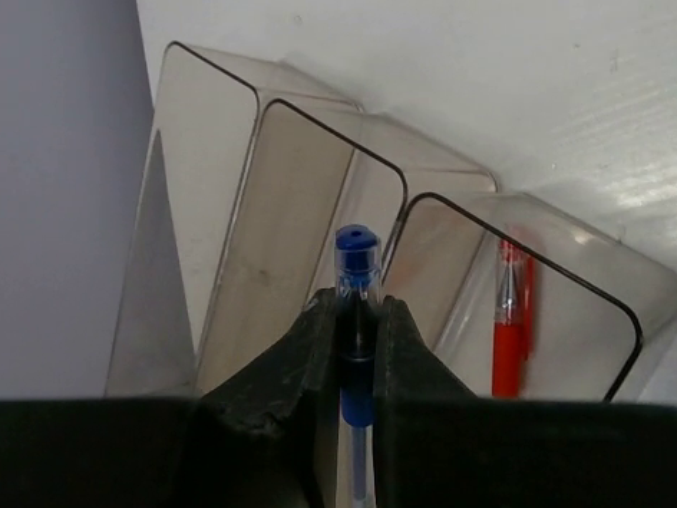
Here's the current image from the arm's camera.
- I'm trying to tell which is farther from the camera, the spot at pixel (78, 412) or the spot at pixel (7, 213).
- the spot at pixel (7, 213)
- does the spot at pixel (373, 198) sit further than 60cm away from the lens
Reply YES or NO.
- NO
- please estimate depth for the spot at pixel (50, 17)
Report lengths in centimetres.
- 40.9cm
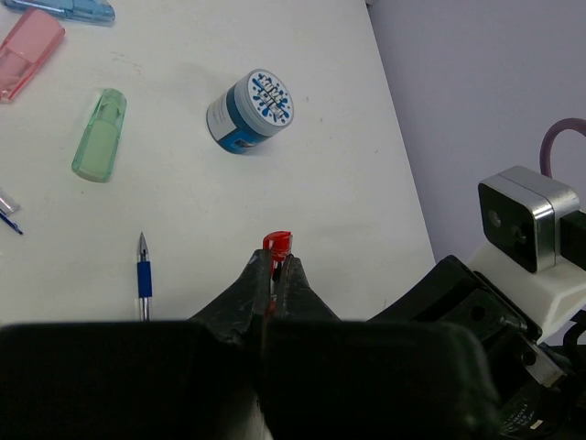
- I'm trying to tell which is farther from the camera, the spot at pixel (70, 178) or the spot at pixel (272, 199).
- the spot at pixel (272, 199)
- does the spot at pixel (313, 269) sit further than 80cm away from the lens
Reply YES or NO.
- NO
- please estimate depth for the spot at pixel (387, 265)
Report lengths in centimetres.
- 57.5cm
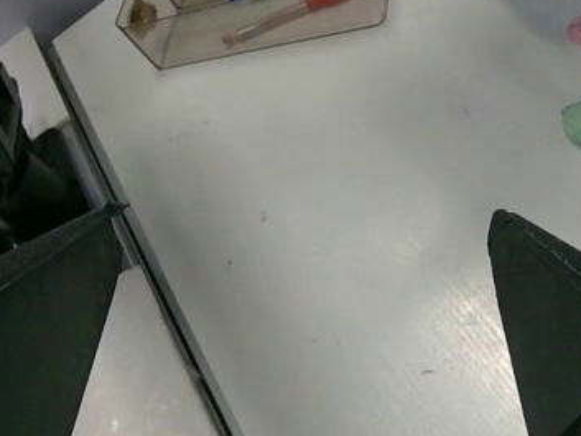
- I'm trying to tell which is farther from the camera, the spot at pixel (451, 349) or the spot at pixel (537, 415).
- the spot at pixel (451, 349)
- does the spot at pixel (147, 321) sit further than 30cm away from the lens
Reply YES or NO.
- YES
- please estimate depth for the spot at pixel (405, 178)
Report lengths in centimetres.
- 42.9cm
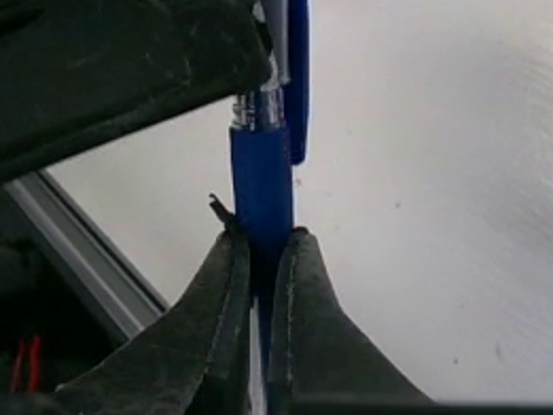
- I'm trying to tell which is farther from the camera, the spot at pixel (179, 413) or the spot at pixel (41, 68).
- the spot at pixel (41, 68)
- does the spot at pixel (187, 189) sit further than 30cm away from the lens
Reply YES or NO.
- YES
- please estimate depth for the spot at pixel (429, 282)
Report lengths in centimetres.
- 28.7cm
